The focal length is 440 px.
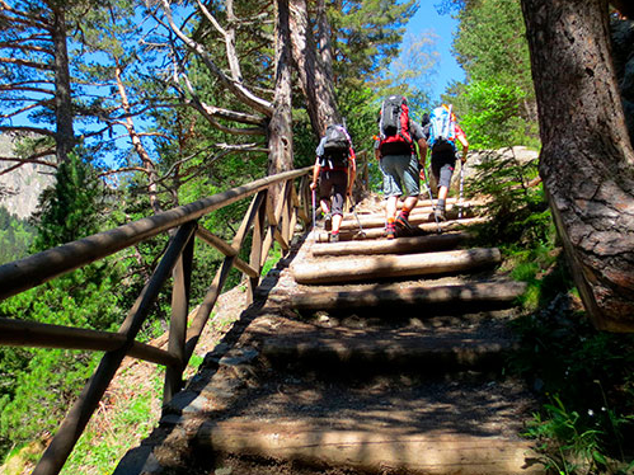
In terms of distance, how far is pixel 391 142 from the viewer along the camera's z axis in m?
5.32

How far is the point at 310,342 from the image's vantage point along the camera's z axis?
10.3 feet

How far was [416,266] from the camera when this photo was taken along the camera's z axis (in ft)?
13.8

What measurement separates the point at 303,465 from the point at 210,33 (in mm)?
11471

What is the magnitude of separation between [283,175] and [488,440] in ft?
13.6

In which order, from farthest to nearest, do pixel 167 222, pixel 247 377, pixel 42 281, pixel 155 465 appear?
pixel 247 377
pixel 167 222
pixel 155 465
pixel 42 281

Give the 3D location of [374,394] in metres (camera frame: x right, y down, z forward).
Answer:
(0.35, 0.98, 2.81)

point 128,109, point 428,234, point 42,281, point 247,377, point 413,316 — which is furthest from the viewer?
point 128,109

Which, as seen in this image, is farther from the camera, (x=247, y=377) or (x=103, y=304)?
(x=103, y=304)

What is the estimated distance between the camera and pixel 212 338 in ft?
17.4

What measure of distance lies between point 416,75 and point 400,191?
25216mm

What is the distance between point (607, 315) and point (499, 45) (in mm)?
19441

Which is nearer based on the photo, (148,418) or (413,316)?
(413,316)

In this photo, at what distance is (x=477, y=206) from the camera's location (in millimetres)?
5056

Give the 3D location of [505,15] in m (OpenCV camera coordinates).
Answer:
(7.56, -8.94, 17.74)

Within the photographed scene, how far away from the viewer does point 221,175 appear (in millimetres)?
16834

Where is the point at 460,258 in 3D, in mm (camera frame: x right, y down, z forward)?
(1322, 190, 4129)

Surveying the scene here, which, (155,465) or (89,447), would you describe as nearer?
(155,465)

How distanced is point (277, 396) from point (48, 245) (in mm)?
6173

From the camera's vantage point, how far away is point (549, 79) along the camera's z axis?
7.47 feet

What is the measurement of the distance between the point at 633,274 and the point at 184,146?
16.4 metres

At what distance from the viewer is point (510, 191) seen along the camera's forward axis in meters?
4.41

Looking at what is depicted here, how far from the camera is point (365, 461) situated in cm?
199
